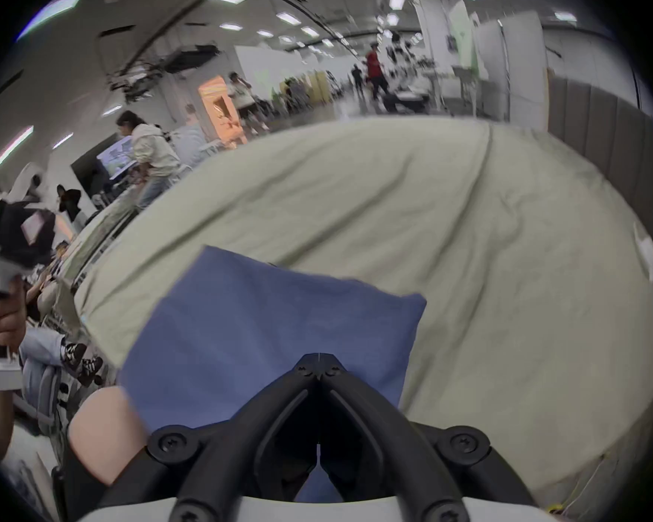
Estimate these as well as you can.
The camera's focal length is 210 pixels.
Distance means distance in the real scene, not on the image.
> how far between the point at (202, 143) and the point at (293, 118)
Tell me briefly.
roughly 3.66 metres
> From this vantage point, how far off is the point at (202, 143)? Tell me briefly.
2.27 metres, roughly.
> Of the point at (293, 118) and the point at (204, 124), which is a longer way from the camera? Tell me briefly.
Probably the point at (204, 124).
